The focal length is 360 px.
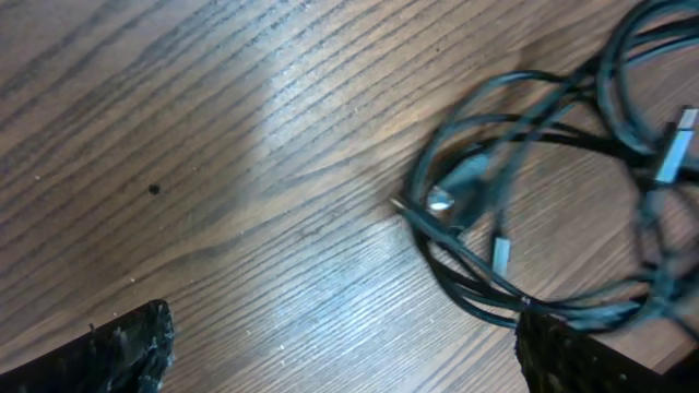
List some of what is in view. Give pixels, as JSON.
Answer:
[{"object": "plug", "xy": [675, 147]}]

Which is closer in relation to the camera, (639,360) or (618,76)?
(618,76)

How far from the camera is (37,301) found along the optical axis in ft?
0.519

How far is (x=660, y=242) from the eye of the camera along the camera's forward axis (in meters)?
0.290

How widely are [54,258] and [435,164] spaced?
0.627 feet

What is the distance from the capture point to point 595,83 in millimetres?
223

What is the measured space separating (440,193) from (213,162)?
0.125 metres

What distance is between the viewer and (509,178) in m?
0.222

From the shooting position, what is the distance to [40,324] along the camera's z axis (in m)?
0.161

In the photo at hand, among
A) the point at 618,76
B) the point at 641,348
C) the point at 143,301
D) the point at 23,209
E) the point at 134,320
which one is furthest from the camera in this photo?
the point at 641,348

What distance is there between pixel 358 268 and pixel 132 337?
5.48 inches

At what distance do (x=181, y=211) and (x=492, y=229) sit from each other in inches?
7.20

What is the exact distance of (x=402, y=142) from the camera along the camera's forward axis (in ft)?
0.632

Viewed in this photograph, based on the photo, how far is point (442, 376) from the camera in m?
0.253

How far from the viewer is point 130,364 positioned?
0.255 ft

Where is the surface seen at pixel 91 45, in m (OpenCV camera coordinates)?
(-0.103, -0.060, 0.139)

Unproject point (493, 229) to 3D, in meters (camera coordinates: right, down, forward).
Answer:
(0.092, 0.021, 0.230)
